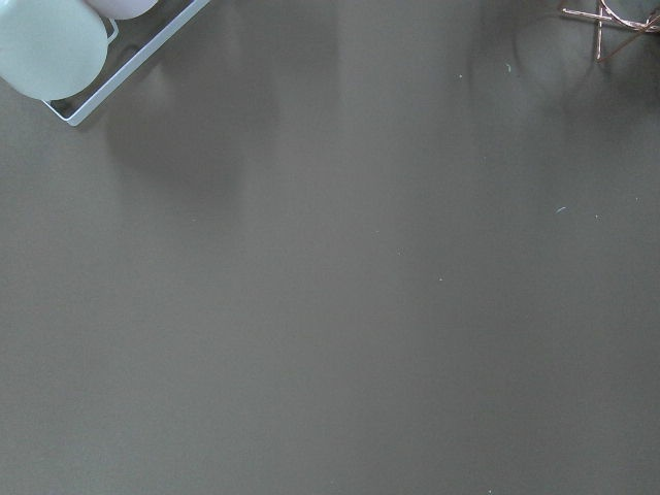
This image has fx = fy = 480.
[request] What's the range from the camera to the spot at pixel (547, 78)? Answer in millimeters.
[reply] Its depth is about 435mm.
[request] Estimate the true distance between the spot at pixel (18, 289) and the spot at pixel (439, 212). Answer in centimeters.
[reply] It's about 35.5cm.
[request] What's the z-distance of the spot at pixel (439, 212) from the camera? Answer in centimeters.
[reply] 41.8cm.
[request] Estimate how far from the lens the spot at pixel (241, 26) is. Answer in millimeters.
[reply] Depth: 418mm.
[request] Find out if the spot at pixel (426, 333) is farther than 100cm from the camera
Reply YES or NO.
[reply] NO
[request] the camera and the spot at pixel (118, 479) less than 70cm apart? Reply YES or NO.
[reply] YES
